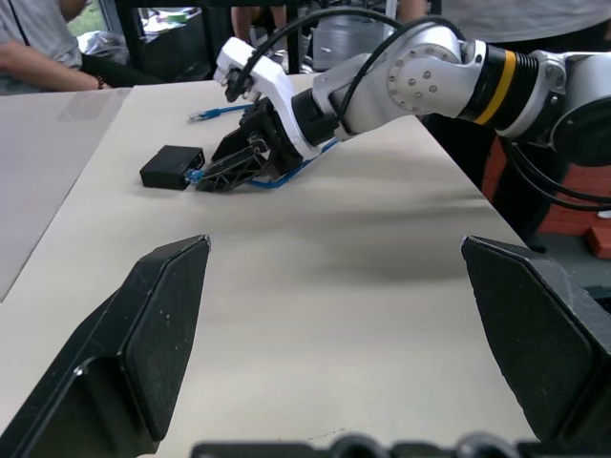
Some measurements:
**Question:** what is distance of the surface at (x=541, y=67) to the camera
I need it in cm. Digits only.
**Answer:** 27

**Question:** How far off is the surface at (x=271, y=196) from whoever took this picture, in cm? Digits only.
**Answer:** 36

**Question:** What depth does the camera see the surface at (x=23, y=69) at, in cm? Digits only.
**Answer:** 88

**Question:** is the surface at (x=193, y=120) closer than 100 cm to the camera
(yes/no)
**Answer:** Yes

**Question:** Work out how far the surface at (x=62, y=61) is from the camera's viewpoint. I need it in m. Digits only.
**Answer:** 1.07

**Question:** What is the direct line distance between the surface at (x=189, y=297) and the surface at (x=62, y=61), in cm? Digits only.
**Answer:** 129

